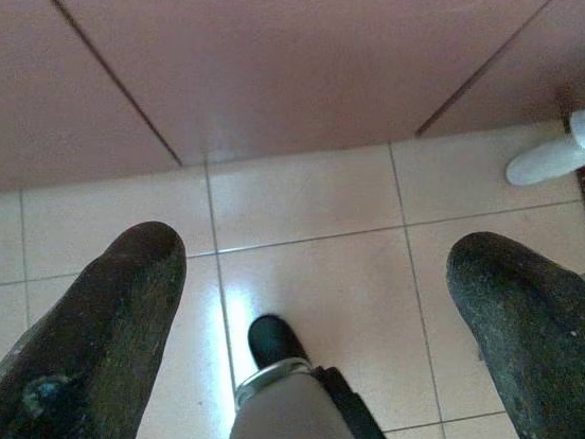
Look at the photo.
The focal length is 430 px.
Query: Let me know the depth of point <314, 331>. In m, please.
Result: 0.651
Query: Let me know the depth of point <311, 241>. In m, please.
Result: 0.654
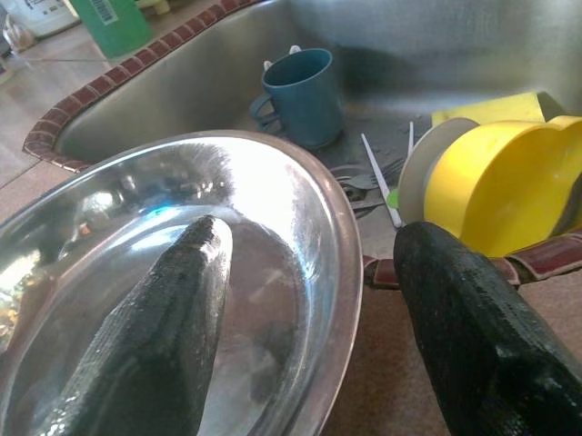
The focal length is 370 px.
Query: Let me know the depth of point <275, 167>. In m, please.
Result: 0.139
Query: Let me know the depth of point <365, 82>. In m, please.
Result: 0.448
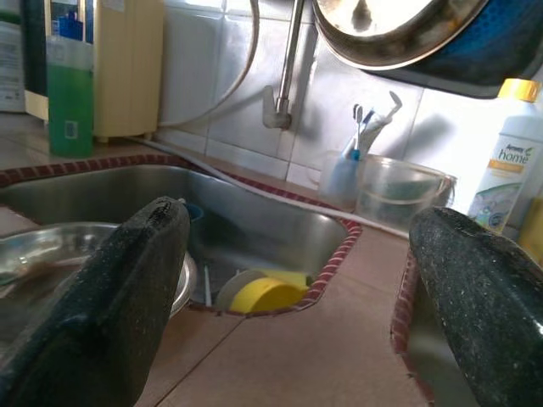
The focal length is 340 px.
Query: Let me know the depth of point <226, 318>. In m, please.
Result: 0.250
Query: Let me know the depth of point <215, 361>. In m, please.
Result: 0.209
